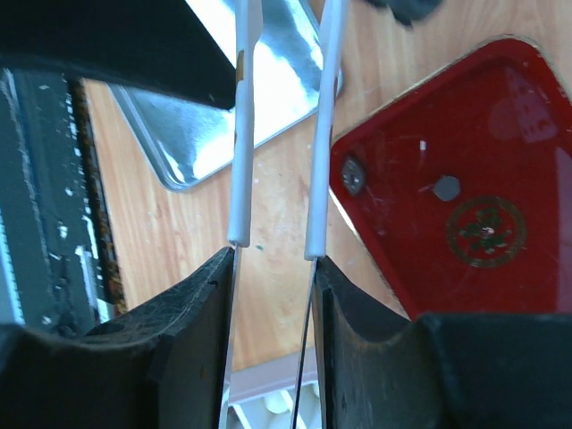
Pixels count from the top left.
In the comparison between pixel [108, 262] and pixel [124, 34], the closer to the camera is pixel [124, 34].
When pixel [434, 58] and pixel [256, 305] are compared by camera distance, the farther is pixel [256, 305].
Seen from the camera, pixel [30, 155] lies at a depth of 39.6 centimetres.
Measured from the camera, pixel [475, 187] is 28.2 centimetres away.
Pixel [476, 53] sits 25.7 centimetres from the camera.
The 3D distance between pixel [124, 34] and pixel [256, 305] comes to 26.5 centimetres.
